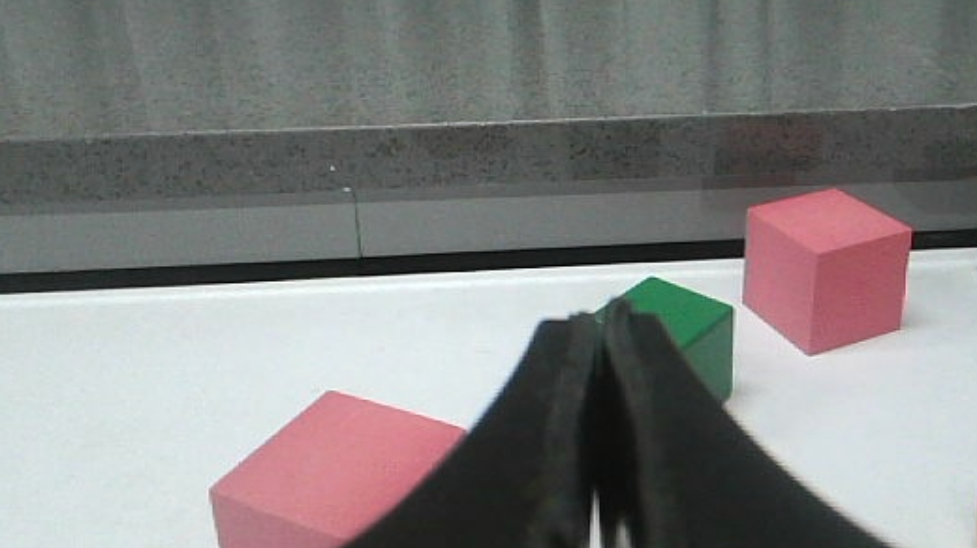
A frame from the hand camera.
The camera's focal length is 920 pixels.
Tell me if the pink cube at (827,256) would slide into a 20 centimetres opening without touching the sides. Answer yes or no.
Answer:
Yes.
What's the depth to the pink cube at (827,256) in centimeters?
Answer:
The distance between the lens and the pink cube at (827,256) is 45.0 centimetres.
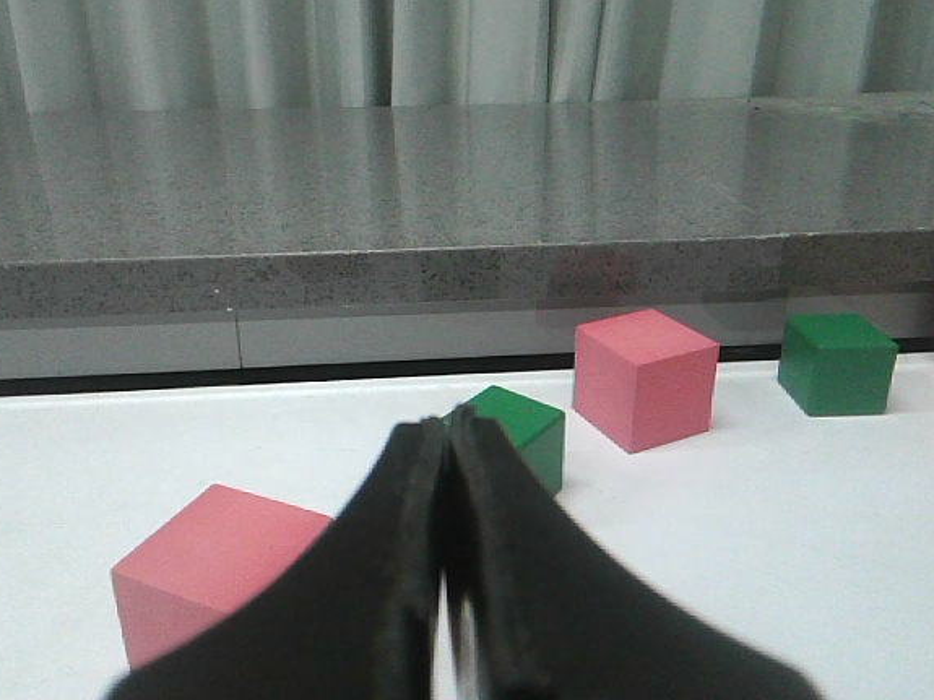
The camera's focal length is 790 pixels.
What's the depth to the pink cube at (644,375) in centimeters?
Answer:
The distance between the lens and the pink cube at (644,375) is 45.1 centimetres.
